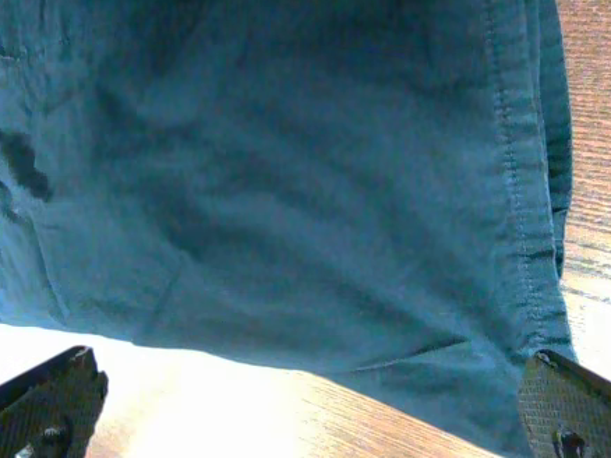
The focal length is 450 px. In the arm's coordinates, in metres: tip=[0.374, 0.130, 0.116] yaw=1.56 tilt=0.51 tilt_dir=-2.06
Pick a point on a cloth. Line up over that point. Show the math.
Cloth: at (221, 151)
Where the gripper would land: (425, 244)
Error right in the image ~ -0.093 m
Error up in the image ~ 0.035 m
Image right, in the arm's axes = (cos(yaw), sin(yaw)) = (cos(1.56), sin(1.56)) = (0.011, 1.000)
Image up, in the arm's axes = (-sin(yaw), cos(yaw)) = (-1.000, 0.011)
Move = error right * image right + error up * image up = -0.093 * (0.011, 1.000) + 0.035 * (-1.000, 0.011) = (-0.036, -0.093) m
New position = tip + move = (0.374, 0.130) + (-0.036, -0.093) = (0.338, 0.037) m
Length of the move = sqrt((-0.036)**2 + (-0.093)**2) = 0.100 m
Lined up already (within 0.02 m)? 0.100 >= 0.02, so no
